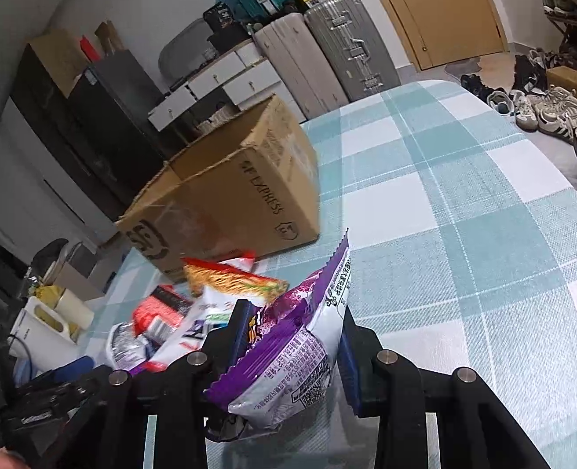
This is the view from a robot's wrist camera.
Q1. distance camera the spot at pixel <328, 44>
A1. ~125.7 centimeters

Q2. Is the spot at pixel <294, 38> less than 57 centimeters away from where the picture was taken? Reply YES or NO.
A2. NO

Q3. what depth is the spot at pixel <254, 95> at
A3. ~155.3 centimeters

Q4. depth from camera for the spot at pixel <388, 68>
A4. ~128.8 centimeters

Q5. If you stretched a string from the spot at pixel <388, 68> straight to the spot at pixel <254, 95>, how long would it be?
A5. ~84.3 centimeters

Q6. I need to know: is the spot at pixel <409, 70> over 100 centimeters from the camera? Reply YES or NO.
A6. YES

